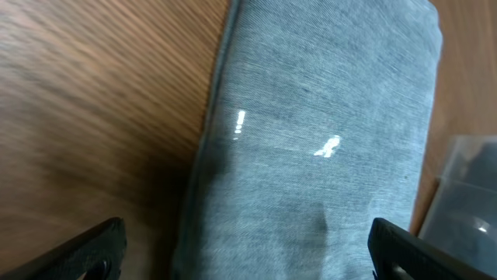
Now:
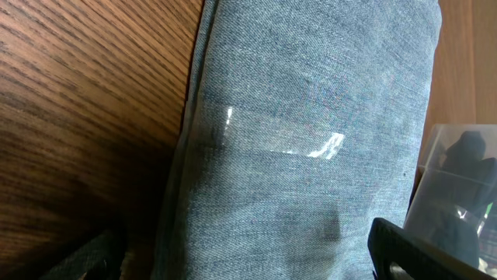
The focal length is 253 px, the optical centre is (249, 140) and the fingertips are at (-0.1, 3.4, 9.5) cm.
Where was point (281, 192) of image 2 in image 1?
[283, 184]
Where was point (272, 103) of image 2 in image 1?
[275, 107]
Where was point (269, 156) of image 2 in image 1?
[272, 152]
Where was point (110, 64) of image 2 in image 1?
[150, 76]
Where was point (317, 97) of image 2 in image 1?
[314, 103]
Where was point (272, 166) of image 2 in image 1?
[275, 160]
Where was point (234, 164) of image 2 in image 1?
[243, 156]
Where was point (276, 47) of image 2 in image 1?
[278, 63]
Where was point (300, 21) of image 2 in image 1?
[299, 42]
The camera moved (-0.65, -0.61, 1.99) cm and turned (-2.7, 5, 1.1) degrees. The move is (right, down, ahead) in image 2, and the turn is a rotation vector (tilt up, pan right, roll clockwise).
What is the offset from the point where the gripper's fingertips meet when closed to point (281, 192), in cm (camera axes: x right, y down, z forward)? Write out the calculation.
Match in image 1: (283, 184)
Lens distortion: small
Corrected for the turn = (283, 184) rotated by (2.7, -5, -1.1) degrees = (261, 171)
Parallax in y = 171 - 192 = -21 px
Pixels from centre = 171 - 140 = 31 px
Depth = (focal length * move down - pixels from centre * move ahead) / parallax = (253 * (-0.61) - 31 * 1.99) / (-21) = (-154.33 - 61.69) / (-21) = -216.02 / (-21) = 10.3 cm
Right of the camera = (x - centre x) * depth / focal length = (281 - 249) * 10.3 / 253 = 1.3 cm
Down from the camera = (y - centre y) * depth / focal length = (192 - 140) * 10.3 / 253 = 2.1 cm
From the fingertips = (right, down, depth) - fingertips = (1.3, 2.1, 10.3) - (-0.1, 3.4, 9.5) = (1.4, -1.3, 0.8) cm
Between the fingers? maybe
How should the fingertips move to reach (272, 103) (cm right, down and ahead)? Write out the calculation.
Match in image 1: (275, 107)
Lens distortion: small
Corrected for the turn = (275, 107) rotated by (2.7, -5, -1.1) degrees = (252, 95)
Parallax in x = 252 - 272 = -20 px
Pixels from centre = 252 - 249 = 3 px
Depth = (focal length * move right - pixels from centre * move ahead) / parallax = (253 * (-0.65) - 3 * 1.99) / (-20) = (-164.45 - 5.97) / (-20) = -170.42 / (-20) = 8.5 cm
Right of the camera = (x - centre x) * depth / focal length = (272 - 249) * 8.5 / 253 = 0.8 cm
Down from the camera = (y - centre y) * depth / focal length = (103 - 140) * 8.5 / 253 = -1.2 cm
From the fingertips = (right, down, depth) - fingertips = (0.8, -1.2, 8.5) - (-0.1, 3.4, 9.5) = (0.9, -4.6, -1.0) cm
Between the fingers? no
